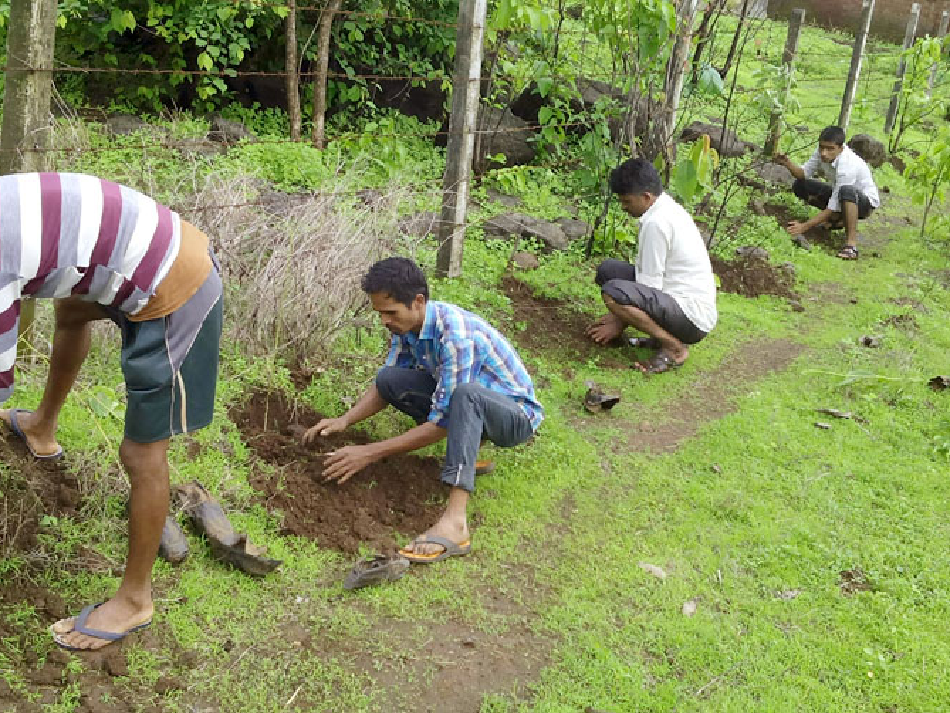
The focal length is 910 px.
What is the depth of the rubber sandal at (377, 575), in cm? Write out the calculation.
Edge pixels: (343, 580), (411, 564)
Real span ~ 24.1 cm
Apparent span = sqrt((411 - 343)**2 + (580 - 564)**2) = 70 px
Depth = focal length * real span / apparent span = 910 * 24.1 / 70 = 313.3 cm
